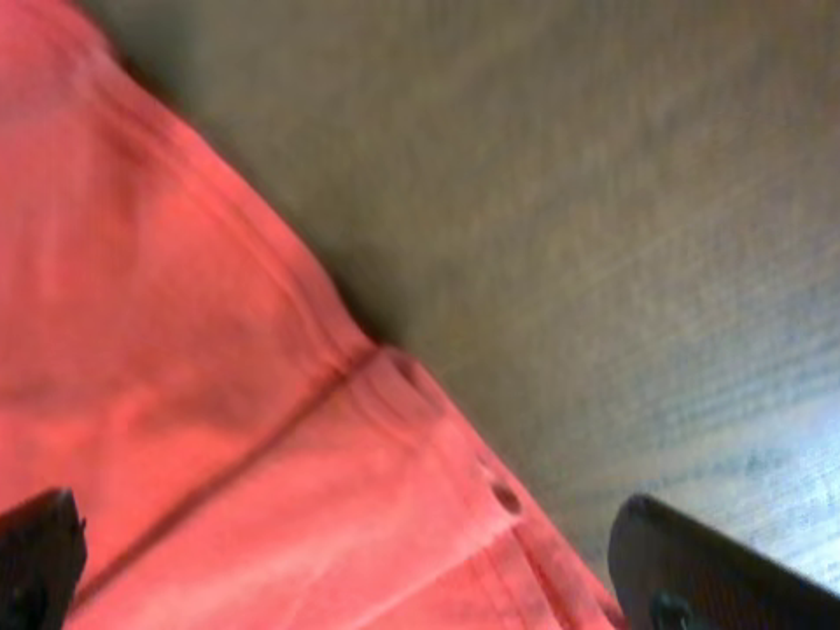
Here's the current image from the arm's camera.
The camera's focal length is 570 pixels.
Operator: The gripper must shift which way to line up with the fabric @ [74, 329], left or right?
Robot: I'm going with left.
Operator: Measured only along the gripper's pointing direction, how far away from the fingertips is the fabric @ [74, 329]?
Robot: 111 mm.
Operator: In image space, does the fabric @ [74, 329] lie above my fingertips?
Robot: Yes.
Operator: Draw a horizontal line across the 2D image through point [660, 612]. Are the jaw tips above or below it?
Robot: In the 2D image, the jaw tips are above point [660, 612].
